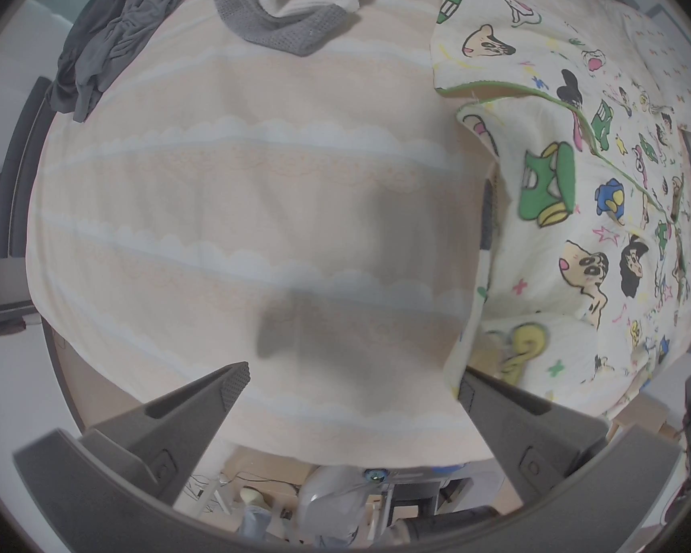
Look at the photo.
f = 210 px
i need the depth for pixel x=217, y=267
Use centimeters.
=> About 10.6 centimeters.
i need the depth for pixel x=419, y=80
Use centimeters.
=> About 9.1 centimeters.
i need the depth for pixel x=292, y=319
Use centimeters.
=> About 10.6 centimeters.
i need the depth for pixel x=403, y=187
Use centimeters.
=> About 9.9 centimeters.
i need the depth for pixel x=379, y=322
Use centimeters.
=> About 10.5 centimeters.
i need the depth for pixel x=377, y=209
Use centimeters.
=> About 10.0 centimeters.
